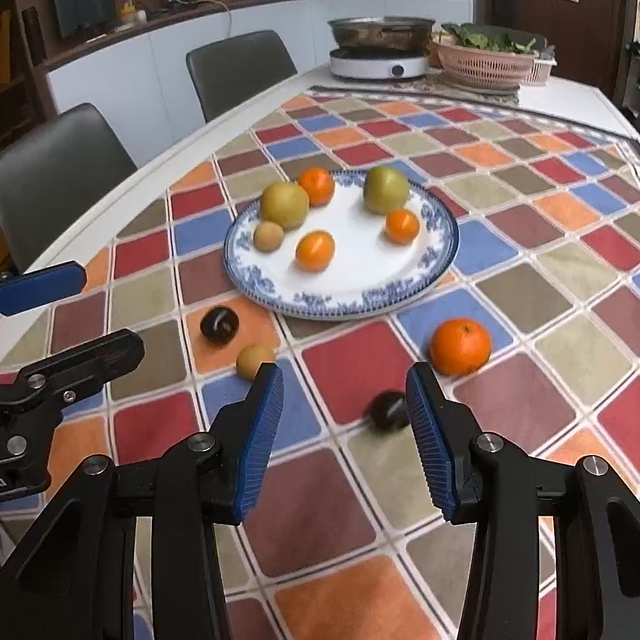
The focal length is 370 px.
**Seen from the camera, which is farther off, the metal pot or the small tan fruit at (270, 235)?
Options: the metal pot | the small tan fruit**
the metal pot

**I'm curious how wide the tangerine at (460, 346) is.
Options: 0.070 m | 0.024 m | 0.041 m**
0.041 m

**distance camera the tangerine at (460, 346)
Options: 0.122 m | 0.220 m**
0.220 m

